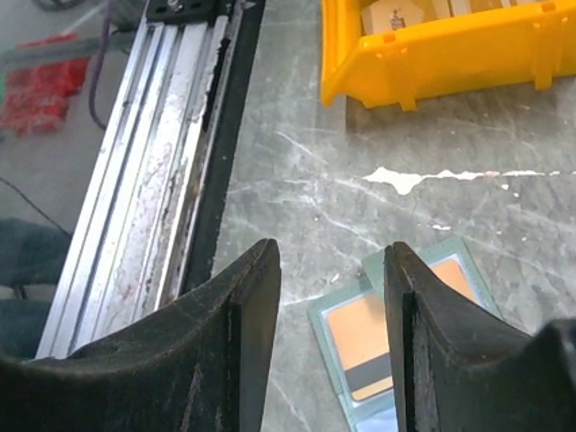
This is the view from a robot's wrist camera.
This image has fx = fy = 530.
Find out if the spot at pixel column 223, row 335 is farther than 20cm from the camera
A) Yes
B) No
B)

